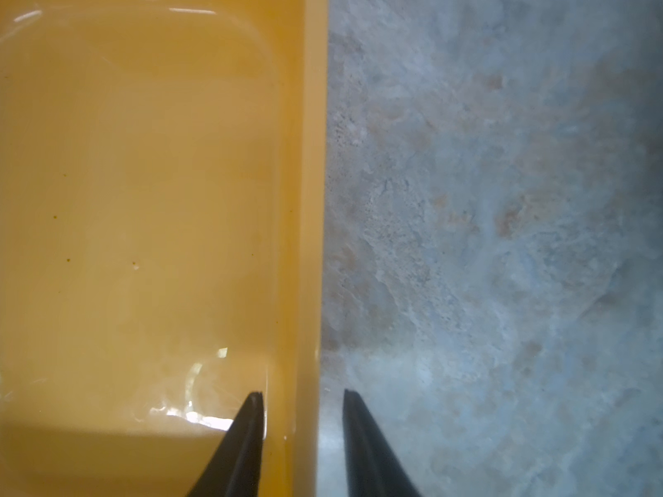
The camera's distance to the spot at pixel (107, 25) comes out to 11.7 cm.
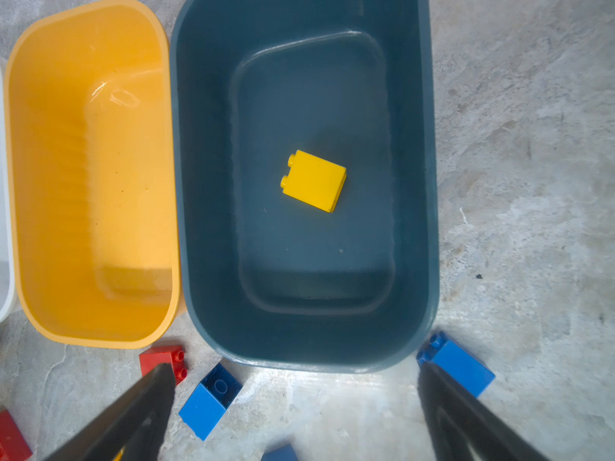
The camera's distance to the spot at pixel (128, 411) comes out to 6.9 cm.
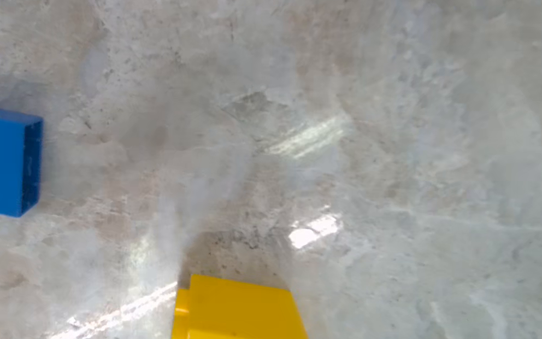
The camera's distance to the spot at pixel (439, 291) comes out to 15.6 cm.
